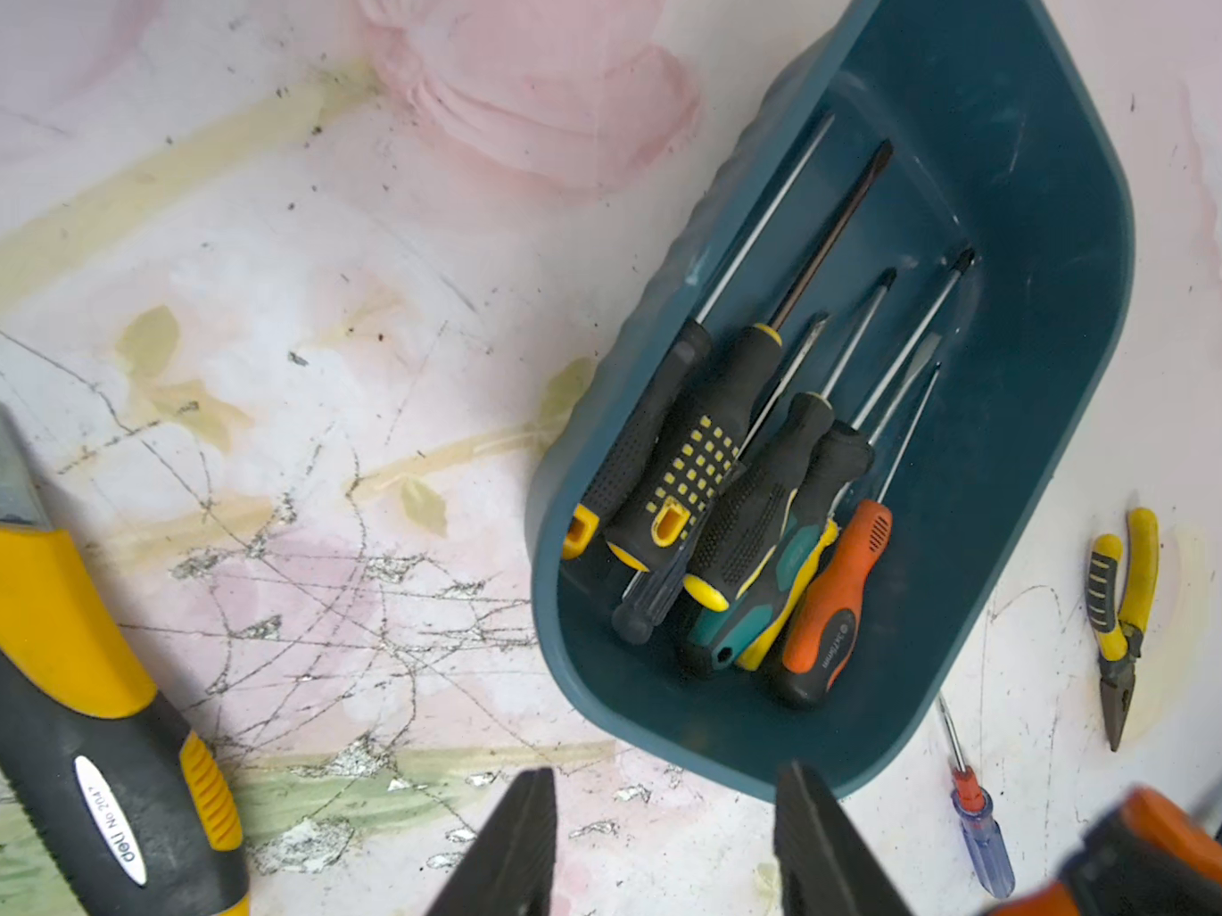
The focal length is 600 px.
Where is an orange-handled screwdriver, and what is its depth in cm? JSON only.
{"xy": [829, 613], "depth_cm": 23.6}
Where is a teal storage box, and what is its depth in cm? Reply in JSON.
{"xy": [941, 70], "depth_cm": 21.6}
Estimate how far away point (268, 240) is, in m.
0.17
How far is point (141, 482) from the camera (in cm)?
16.3
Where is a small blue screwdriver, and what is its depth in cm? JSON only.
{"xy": [971, 802], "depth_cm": 33.6}
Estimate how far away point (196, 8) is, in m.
0.15
